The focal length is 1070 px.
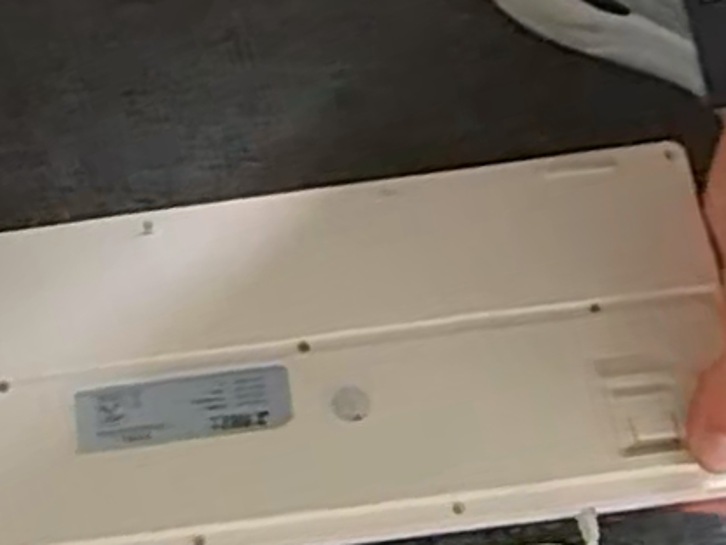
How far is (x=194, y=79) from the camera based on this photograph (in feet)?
1.580

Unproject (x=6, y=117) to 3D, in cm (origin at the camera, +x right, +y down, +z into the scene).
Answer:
(-15.7, -6.8, 46.3)

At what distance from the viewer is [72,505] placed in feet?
1.224

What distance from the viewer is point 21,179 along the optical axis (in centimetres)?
45.4

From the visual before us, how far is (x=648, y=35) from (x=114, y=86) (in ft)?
0.734

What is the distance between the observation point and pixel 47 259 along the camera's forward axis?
0.415 meters

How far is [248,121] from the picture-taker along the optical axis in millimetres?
477

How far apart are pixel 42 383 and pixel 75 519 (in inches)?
2.12

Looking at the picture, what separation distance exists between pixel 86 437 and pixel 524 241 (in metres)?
0.191

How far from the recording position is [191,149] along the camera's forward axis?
46.6 cm

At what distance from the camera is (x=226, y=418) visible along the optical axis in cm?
38.8

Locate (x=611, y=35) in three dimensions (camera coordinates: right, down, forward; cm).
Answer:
(10.0, -9.6, 48.5)

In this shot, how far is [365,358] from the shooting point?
0.403m

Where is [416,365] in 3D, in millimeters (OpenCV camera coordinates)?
(18, 35, 405)

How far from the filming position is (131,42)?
1.579 ft
